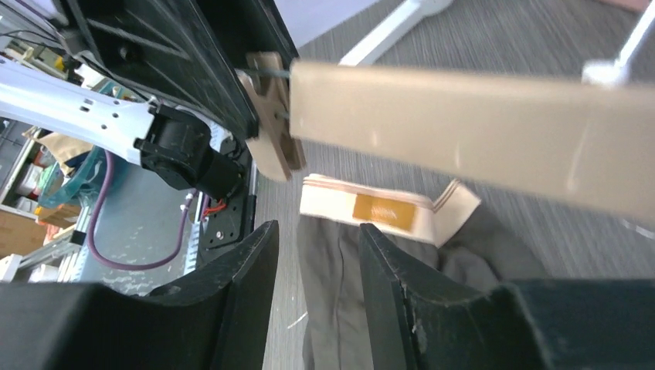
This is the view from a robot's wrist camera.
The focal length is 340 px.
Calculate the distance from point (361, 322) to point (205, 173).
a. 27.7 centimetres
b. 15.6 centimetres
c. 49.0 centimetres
a.
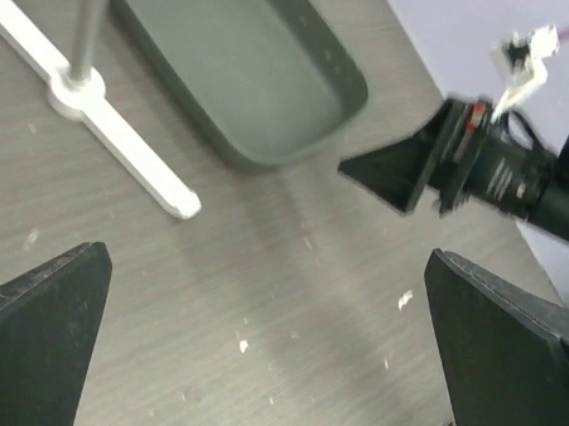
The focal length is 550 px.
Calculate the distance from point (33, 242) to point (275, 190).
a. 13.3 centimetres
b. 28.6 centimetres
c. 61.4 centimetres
b.
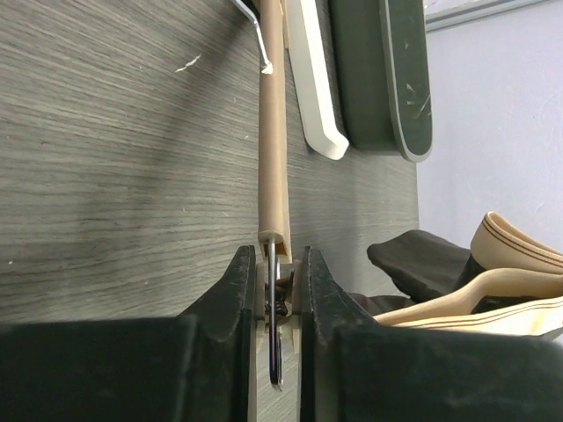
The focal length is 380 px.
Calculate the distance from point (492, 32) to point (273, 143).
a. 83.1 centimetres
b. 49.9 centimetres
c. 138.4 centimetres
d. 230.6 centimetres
a.
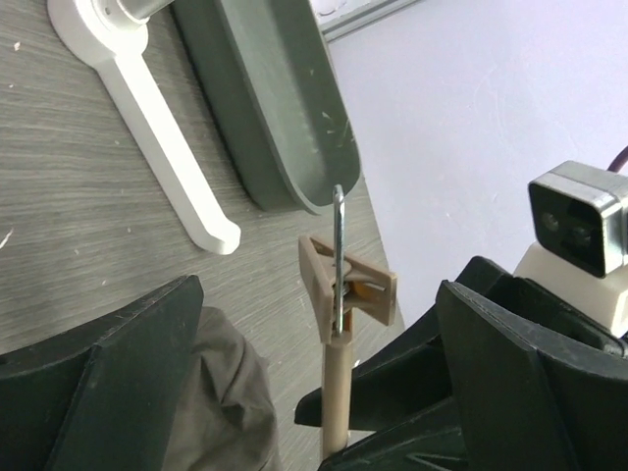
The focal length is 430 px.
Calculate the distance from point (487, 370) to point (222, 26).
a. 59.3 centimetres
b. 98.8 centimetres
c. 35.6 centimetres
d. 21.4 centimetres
c.
